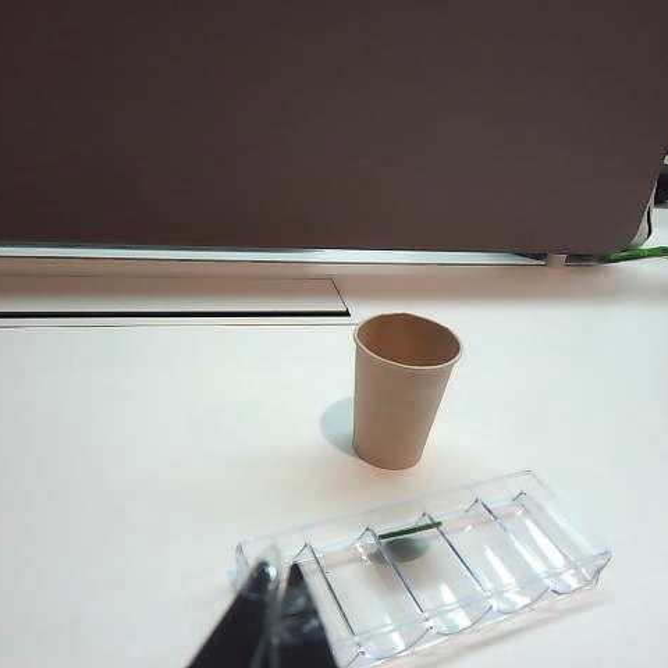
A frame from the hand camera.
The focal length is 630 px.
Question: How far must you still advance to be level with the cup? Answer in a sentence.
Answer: The remaining forward travel before the fingers are even with the cup is 27.5 centimetres.

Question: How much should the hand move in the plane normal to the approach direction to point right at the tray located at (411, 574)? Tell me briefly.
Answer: You'd move 4.9 centimetres right and 21.5 centimetres down.

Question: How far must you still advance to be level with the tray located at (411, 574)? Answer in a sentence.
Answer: The remaining forward travel before the fingers are even with the tray is 18.6 centimetres.

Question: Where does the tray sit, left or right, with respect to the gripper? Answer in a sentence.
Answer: With respect to the fingers, the tray is located on the right.

